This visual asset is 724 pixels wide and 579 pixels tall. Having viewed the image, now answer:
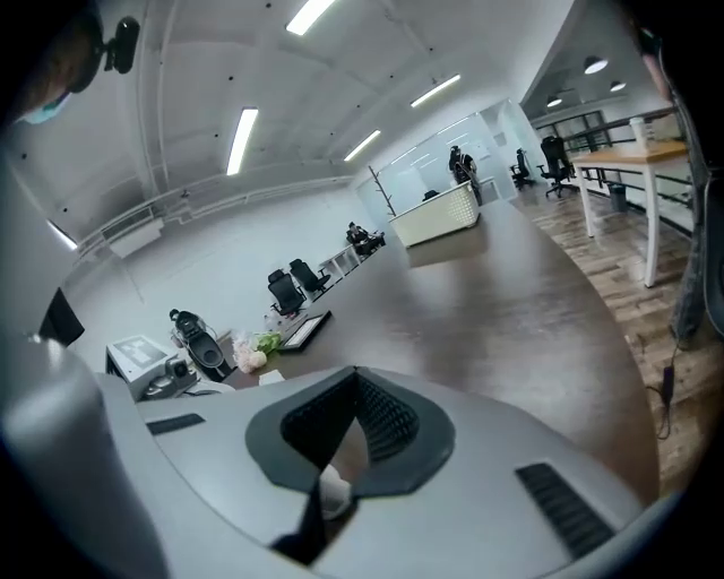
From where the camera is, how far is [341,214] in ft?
16.409

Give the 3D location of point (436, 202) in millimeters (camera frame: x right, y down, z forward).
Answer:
(273, -299, 551)

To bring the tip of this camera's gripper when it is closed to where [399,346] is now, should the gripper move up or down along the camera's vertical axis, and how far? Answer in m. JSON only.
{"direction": "down", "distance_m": 0.032}

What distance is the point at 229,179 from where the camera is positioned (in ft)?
9.594

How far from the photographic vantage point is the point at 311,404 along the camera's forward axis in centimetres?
6.6

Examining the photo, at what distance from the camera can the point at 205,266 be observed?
2.734 meters

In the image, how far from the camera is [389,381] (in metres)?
0.085

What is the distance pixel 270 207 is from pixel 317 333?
14.564 feet

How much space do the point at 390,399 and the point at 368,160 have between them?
19.455 ft

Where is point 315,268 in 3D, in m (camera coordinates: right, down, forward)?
(-1.134, -0.440, 4.223)

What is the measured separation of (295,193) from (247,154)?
164.1 cm

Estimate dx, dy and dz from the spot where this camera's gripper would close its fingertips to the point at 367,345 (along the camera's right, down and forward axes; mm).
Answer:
(19, 45, 166)

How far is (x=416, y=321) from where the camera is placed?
258mm

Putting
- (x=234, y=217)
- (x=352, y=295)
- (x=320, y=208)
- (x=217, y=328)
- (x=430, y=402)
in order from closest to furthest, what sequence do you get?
1. (x=430, y=402)
2. (x=352, y=295)
3. (x=217, y=328)
4. (x=234, y=217)
5. (x=320, y=208)

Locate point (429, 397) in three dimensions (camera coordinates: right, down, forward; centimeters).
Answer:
(3.1, 5.0, 6.6)

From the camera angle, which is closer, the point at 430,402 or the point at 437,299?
the point at 430,402

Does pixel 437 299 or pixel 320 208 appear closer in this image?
pixel 437 299

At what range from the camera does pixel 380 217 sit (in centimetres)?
524.7

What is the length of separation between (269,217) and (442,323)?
4.503 m

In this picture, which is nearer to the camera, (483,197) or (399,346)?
(399,346)

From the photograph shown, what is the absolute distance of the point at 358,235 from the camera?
14.499ft

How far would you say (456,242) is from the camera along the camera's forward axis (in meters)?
0.471

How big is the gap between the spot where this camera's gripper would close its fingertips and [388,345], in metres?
0.151

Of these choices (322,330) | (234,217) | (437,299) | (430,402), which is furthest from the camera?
(234,217)

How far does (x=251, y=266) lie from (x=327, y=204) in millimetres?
2848

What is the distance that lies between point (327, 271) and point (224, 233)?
2567 millimetres

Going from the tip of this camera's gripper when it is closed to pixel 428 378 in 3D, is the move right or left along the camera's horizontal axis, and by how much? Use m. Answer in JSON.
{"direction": "right", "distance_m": 0.079}
